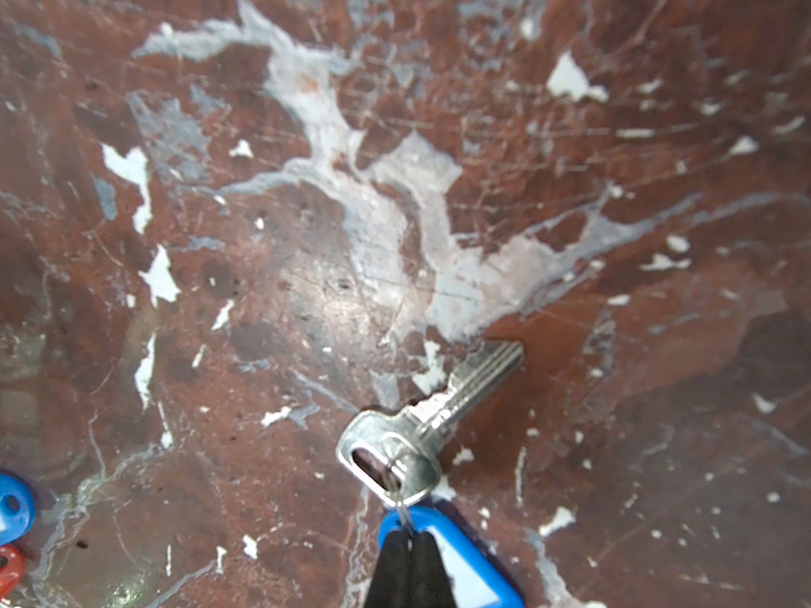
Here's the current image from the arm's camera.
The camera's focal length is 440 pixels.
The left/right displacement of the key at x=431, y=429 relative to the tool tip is 8 mm right.
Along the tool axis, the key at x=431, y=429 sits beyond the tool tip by 16 mm.
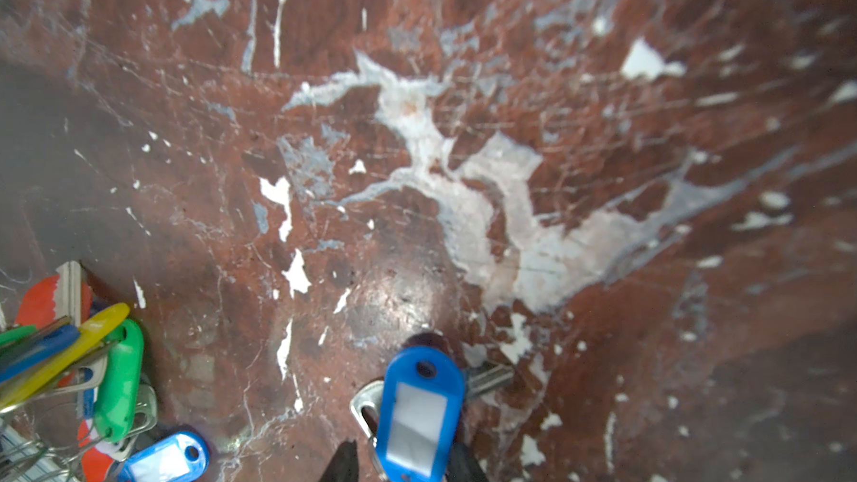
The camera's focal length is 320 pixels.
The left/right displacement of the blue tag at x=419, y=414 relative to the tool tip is 6 mm right.
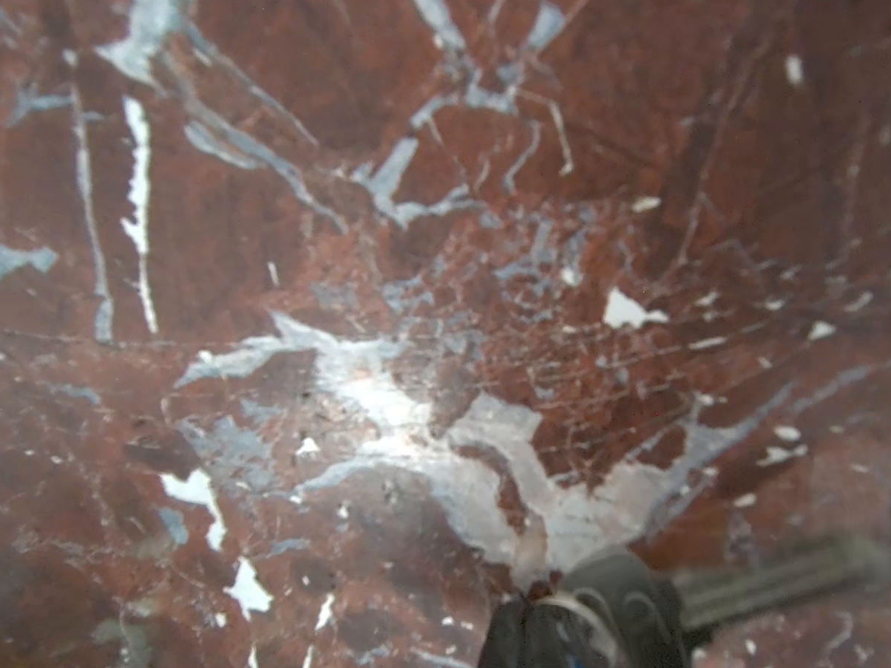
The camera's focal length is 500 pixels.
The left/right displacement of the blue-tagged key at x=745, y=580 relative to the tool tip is 42 mm right.
